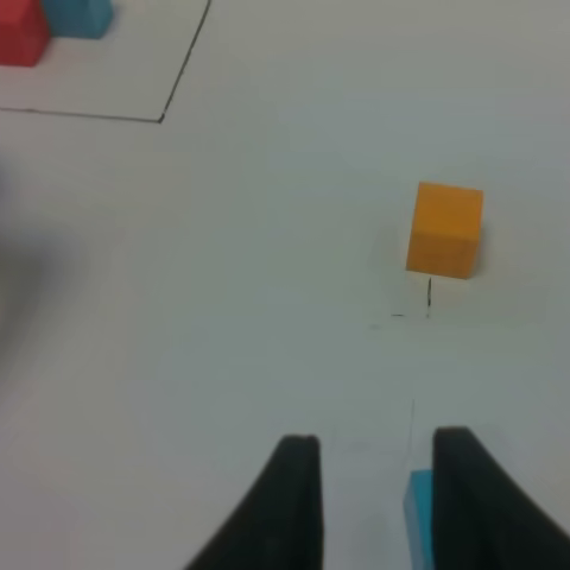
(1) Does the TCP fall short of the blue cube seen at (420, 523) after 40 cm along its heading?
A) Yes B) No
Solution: B)
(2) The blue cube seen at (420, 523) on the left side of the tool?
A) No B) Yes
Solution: A)
